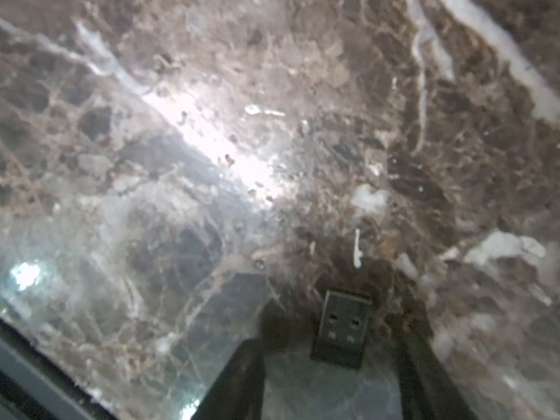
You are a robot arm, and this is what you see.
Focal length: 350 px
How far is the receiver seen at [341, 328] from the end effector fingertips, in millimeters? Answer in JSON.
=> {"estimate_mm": 8}
